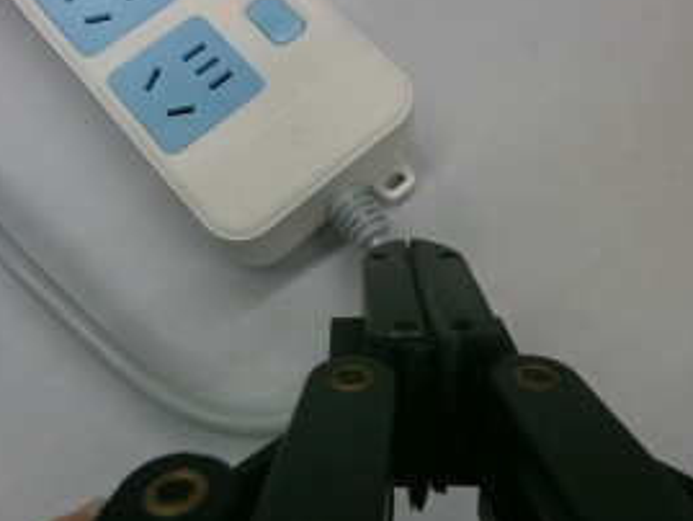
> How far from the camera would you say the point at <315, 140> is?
The camera is 15cm from the point at <315, 140>.
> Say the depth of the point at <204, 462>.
6cm, roughly.
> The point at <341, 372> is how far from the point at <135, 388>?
It's about 10cm.
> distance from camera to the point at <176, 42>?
About 16cm.
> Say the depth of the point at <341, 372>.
It's about 7cm away.
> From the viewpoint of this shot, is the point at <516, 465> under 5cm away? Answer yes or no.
no
